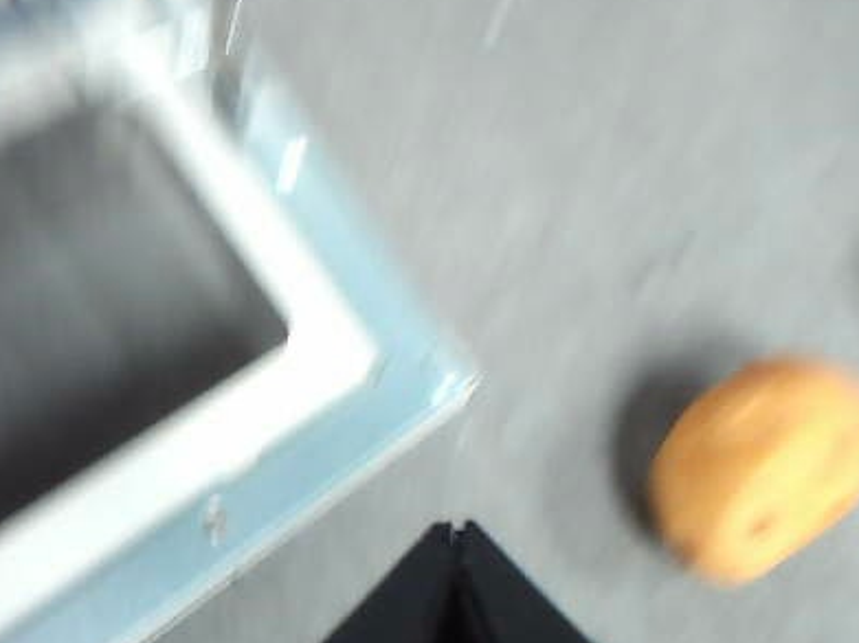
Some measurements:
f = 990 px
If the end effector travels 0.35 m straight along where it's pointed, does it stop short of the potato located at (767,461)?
No

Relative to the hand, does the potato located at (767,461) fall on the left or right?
right

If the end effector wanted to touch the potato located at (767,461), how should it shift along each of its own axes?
Right 0.105 m, down 0.079 m, forward 0.186 m

